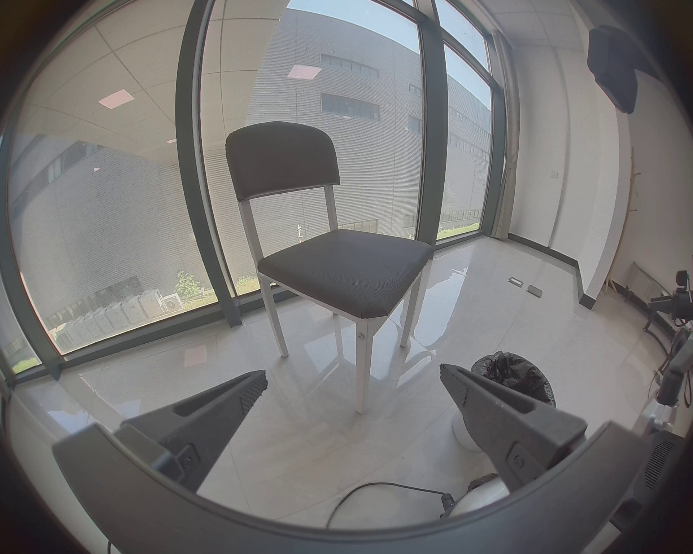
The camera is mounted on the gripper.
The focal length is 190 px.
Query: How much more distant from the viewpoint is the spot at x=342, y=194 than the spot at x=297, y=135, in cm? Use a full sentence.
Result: The spot at x=342, y=194 is more remote from the camera than the spot at x=297, y=135 by 58.4 cm.
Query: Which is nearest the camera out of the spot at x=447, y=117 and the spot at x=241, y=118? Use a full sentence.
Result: Checking the spot at x=447, y=117 against the spot at x=241, y=118, the one with less depth is the spot at x=241, y=118.
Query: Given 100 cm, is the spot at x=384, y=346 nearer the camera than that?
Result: Yes.
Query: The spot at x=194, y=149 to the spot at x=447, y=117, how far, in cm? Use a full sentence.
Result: Taking depth into account, the spot at x=194, y=149 and the spot at x=447, y=117 are 152.6 cm apart.
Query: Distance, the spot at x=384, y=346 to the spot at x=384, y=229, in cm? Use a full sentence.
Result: Measured point to point, the spot at x=384, y=346 and the spot at x=384, y=229 are 87.6 cm apart.
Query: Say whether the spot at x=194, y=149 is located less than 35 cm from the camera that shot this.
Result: No.
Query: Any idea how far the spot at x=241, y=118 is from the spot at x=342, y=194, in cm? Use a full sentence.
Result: Measured point to point, the spot at x=241, y=118 and the spot at x=342, y=194 are 66.1 cm apart.
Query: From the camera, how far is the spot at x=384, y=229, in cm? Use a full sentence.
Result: Along the camera's viewing axis, the spot at x=384, y=229 is 132.9 cm out.
